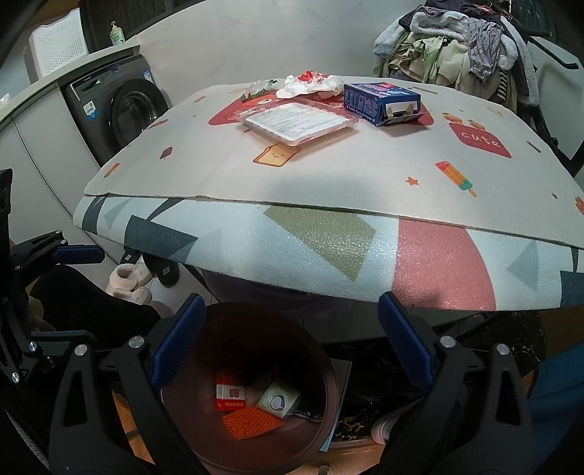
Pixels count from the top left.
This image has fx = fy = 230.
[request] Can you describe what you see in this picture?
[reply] I see a table with a colourful patterned cover holding a blue box and some packages, with a round brown container beneath it, a washing machine on the left and a heap of clothes at the back right.
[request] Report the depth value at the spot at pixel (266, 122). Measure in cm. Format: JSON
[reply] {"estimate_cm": 26.1}
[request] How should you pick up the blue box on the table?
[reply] Grip it gently by two opposite sides so the box isn't crushed.
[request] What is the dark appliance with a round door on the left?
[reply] A front-loading washing machine
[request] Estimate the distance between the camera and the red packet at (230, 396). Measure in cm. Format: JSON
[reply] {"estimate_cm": 33.9}
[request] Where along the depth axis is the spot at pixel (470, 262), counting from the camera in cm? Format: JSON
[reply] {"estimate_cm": 12.0}
